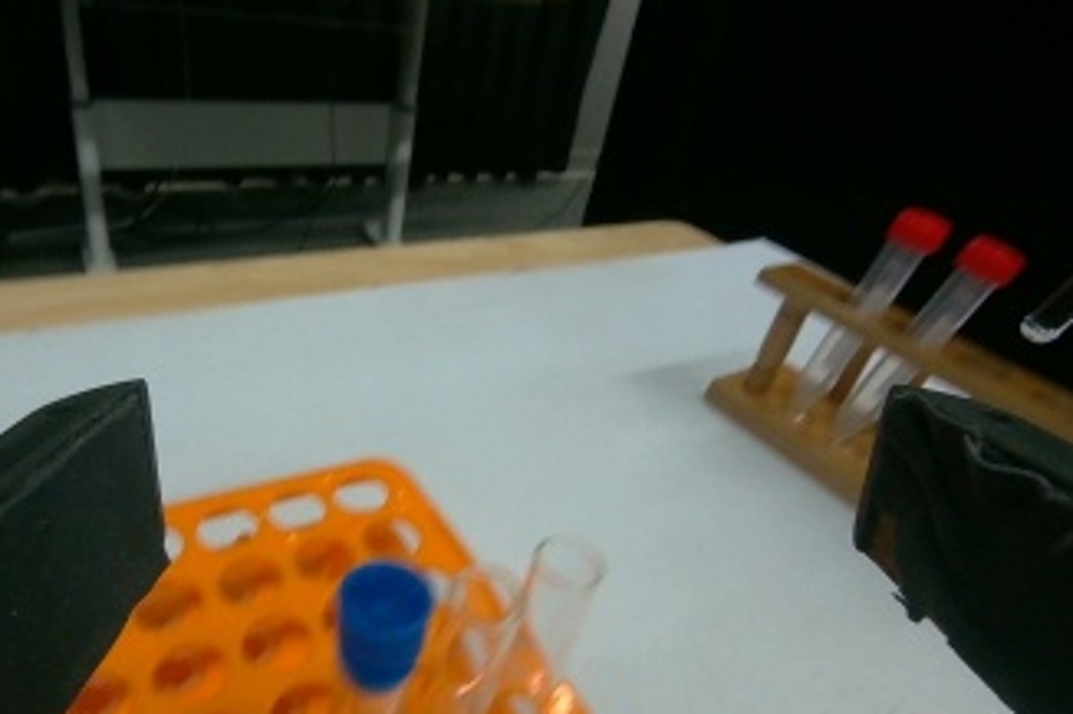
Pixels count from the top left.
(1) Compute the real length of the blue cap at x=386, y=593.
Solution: I'd put the blue cap at x=386, y=593 at 0.021 metres.
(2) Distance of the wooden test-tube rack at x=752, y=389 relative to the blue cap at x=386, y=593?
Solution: My estimate is 0.333 metres.
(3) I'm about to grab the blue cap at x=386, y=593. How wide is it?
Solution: Around 0.014 metres, I'd say.
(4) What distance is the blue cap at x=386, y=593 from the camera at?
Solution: 0.122 metres from the camera.
